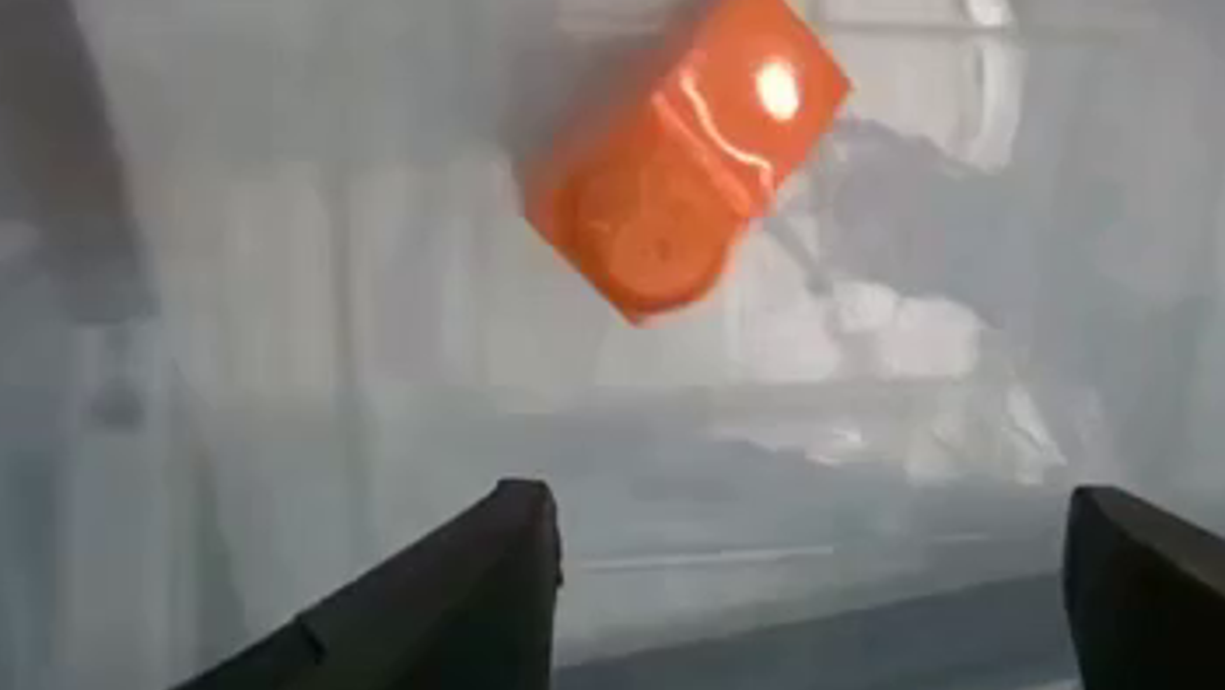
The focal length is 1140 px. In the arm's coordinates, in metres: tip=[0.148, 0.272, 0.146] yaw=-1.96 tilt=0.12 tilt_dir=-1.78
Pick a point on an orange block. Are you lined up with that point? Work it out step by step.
Orange block: pixel (656, 183)
Spot straight below the gripper: (714, 270)
Offset right in the image ≈ -0.011 m
Offset up in the image ≈ 0.015 m
Image right, in the arm's axes = (cos(yaw), sin(yaw)) = (cos(-1.96), sin(-1.96)) = (-0.379, -0.925)
Image up, in the arm's axes = (-sin(yaw), cos(yaw)) = (0.925, -0.379)
Move = offset right × image right + offset up × image up = -0.011 × (-0.379, -0.925) + 0.015 × (0.925, -0.379) = (0.018, 0.004) m
Goal = tip + move = (0.148, 0.272) + (0.018, 0.004) = (0.166, 0.276) m
Distance to move = √(0.018² + 0.004²) = 0.018 m
Lined up (within 0.02 m)? 0.018 < 0.02, so yes
